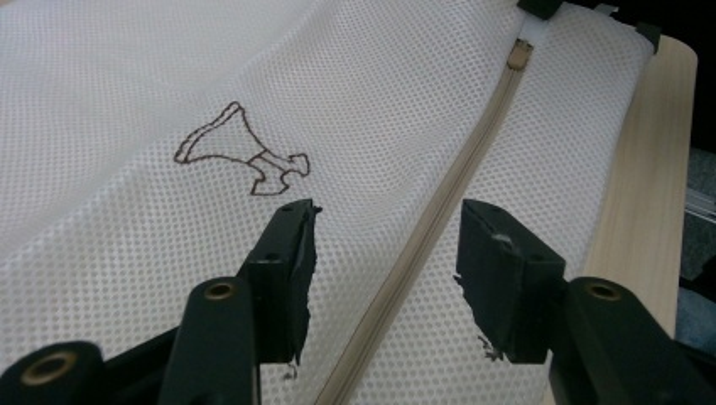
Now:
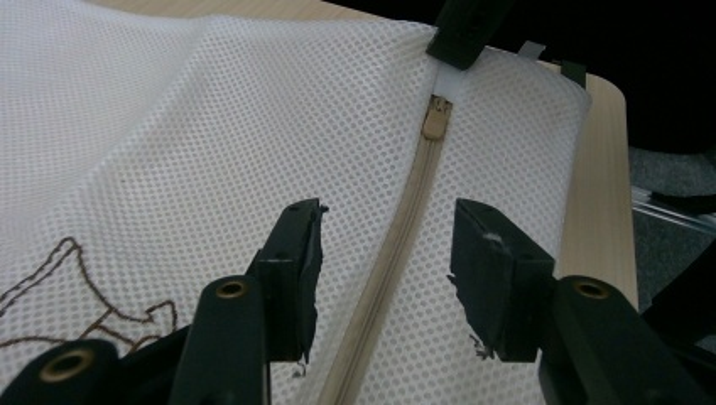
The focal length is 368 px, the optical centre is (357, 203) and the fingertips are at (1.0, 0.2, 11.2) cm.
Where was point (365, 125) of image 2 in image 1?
[459, 53]
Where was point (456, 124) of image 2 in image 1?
[535, 60]
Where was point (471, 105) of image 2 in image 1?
[549, 47]
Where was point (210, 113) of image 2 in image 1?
[335, 35]
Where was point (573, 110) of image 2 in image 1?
[636, 55]
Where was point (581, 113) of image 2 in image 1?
[644, 59]
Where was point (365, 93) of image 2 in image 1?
[461, 30]
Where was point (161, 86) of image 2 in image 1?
[294, 13]
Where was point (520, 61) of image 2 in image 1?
[595, 14]
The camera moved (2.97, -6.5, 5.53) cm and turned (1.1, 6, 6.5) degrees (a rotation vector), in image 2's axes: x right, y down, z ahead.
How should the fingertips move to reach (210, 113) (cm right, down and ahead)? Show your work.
Same point in image 1: (335, 35)
Lens distortion: small
Corrected for the turn = (335, 35) rotated by (-1.1, -6, -6.5) degrees = (278, 47)
Shift in x = 278 − 210 = 68 px
Pixels from centre = 278 − 357 = -79 px
Depth = (focal length × move right − pixels from centre × move ahead) / shift = (368 × 2.97 − (-79) × 5.53) / 68 = (1092.96 − (-436.87)) / 68 = 1529.83 / 68 = 22.5 cm
Right of the camera = (x − centre x) × depth / focal length = (210 − 357) × 22.5 / 368 = -9.0 cm
Down from the camera = (y − centre y) × depth / focal length = (113 − 203) × 22.5 / 368 = -5.5 cm
From the fingertips = (right, down, depth) − fingertips = (-9.0, -5.5, 22.5) − (1.0, 0.2, 11.2) = (-10.0, -5.7, 11.3) cm
If I closed now, would that point be between the fingertips? no
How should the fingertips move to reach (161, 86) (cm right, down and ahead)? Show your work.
Same point in image 1: (294, 13)
Lens distortion: small
Corrected for the turn = (294, 13) rotated by (-1.1, -6, -6.5) degrees = (233, 28)
Shift in x = 233 − 161 = 72 px
Pixels from centre = 233 − 357 = -124 px
Depth = (focal length × move right − pixels from centre × move ahead) / shift = (368 × 2.97 − (-124) × 5.53) / 72 = (1092.96 − (-685.72)) / 72 = 1778.68 / 72 = 24.7 cm
Right of the camera ≈ -13.3 cm
Down from the camera ≈ -7.9 cm
From the fingertips = (right, down, depth) − fingertips = (-13.3, -7.9, 24.7) − (1.0, 0.2, 11.2) = (-14.3, -8.1, 13.5) cm
If I closed now, would that point be between the fingertips? no
